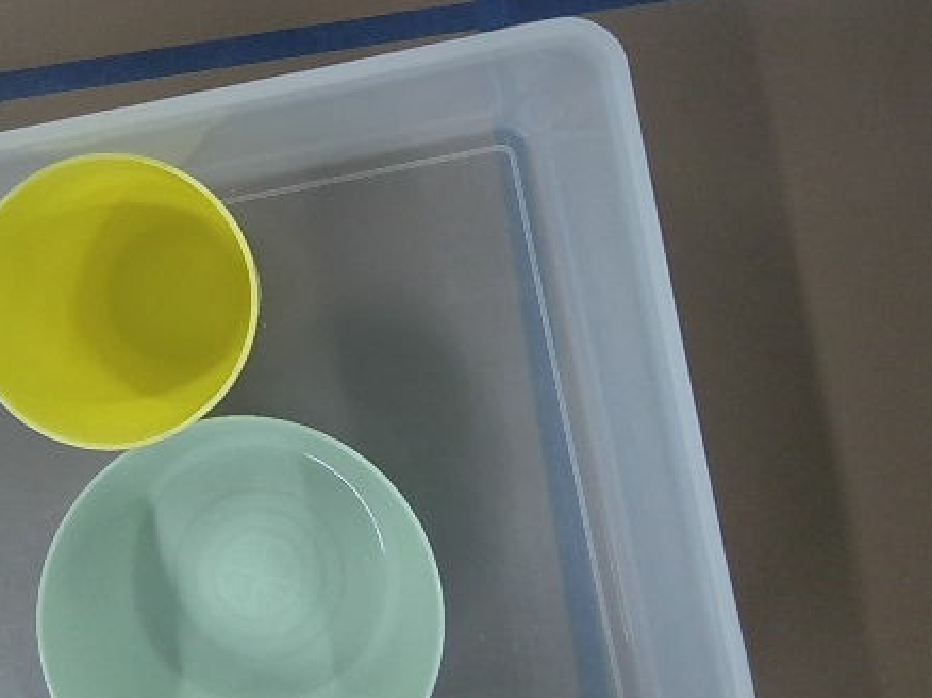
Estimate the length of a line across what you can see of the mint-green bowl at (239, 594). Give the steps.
Real size ≈ 12.3 cm
Opposite edges: (39, 589), (441, 589)
Size in the image = 441 - 39 = 402 px
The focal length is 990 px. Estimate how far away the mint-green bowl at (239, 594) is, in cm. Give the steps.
Distance = focal length * real size / size in the image = 990 * 12.3 / 402 = 30.3 cm
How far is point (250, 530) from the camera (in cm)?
32.9
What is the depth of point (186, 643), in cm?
32.5
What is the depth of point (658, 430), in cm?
25.7
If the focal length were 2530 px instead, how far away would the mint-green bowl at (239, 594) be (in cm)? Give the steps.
Distance = focal length * real size / size in the image = 2530 * 12.3 / 402 = 77.4 cm
